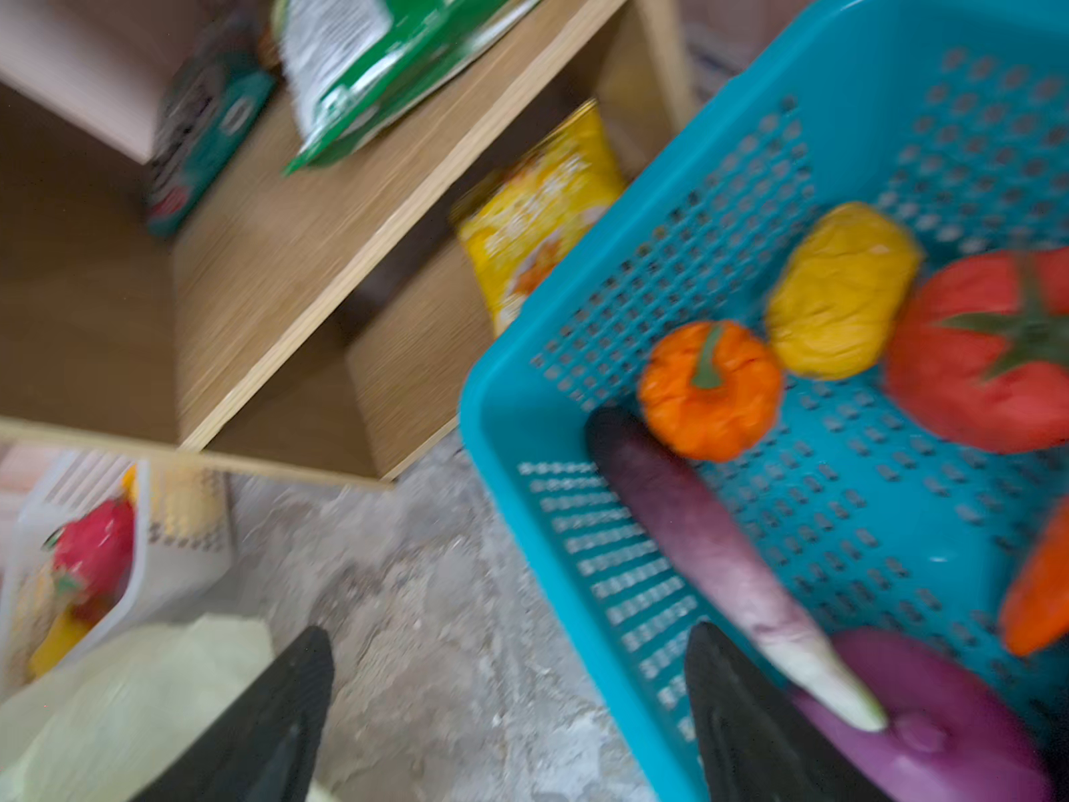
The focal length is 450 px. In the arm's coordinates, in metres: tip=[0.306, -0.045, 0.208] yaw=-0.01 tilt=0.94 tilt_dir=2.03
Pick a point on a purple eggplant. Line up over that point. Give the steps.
Purple eggplant: pixel (935, 721)
Where the gripper would land: (663, 597)
Gap right in the image: about 0.088 m
Gap up in the image: about -0.034 m
Image right, in the arm's axes = (cos(yaw), sin(yaw)) = (cos(-0.01), sin(-0.01)) = (1.000, -0.010)
Image up, in the arm's axes = (-sin(yaw), cos(yaw)) = (0.010, 1.000)
Move = gap right * image right + gap up * image up = 0.088 * (1.000, -0.010) + (-0.034) * (0.010, 1.000) = (0.088, -0.035) m
New position = tip + move = (0.306, -0.045) + (0.088, -0.035) = (0.394, -0.080) m
Length of the move = sqrt(0.088^2 + (-0.035)^2) = 0.095 m
Lined up already (within 0.02 m)? 0.095 >= 0.02, so no
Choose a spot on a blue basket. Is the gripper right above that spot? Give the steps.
Blue basket: pixel (518, 389)
Where the gripper would land: (663, 597)
Gap right in the image: about -0.056 m
Gap up in the image: about 0.098 m
Image right, in the arm's axes = (cos(yaw), sin(yaw)) = (cos(-0.01), sin(-0.01)) = (1.000, -0.010)
Image up, in the arm's axes = (-sin(yaw), cos(yaw)) = (0.010, 1.000)
Move = gap right * image right + gap up * image up = -0.056 * (1.000, -0.010) + 0.098 * (0.010, 1.000) = (-0.055, 0.099) m
New position = tip + move = (0.306, -0.045) + (-0.055, 0.099) = (0.251, 0.054) m
Length of the move = sqrt((-0.055)^2 + 0.099^2) = 0.113 m
Lined up (within 0.02 m)? 0.113 >= 0.02, so no
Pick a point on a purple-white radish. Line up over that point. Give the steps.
Purple-white radish: pixel (713, 555)
Where the gripper would land: (663, 597)
Gap right in the image: about 0.025 m
Gap up in the image: about 0.018 m
Image right, in the arm's axes = (cos(yaw), sin(yaw)) = (cos(-0.01), sin(-0.01)) = (1.000, -0.010)
Image up, in the arm's axes = (-sin(yaw), cos(yaw)) = (0.010, 1.000)
Move = gap right * image right + gap up * image up = 0.025 * (1.000, -0.010) + 0.018 * (0.010, 1.000) = (0.025, 0.018) m
New position = tip + move = (0.306, -0.045) + (0.025, 0.018) = (0.331, -0.027) m
Length of the move = sqrt(0.025^2 + 0.018^2) = 0.031 m
Lined up already (within 0.02 m)? 0.031 >= 0.02, so no
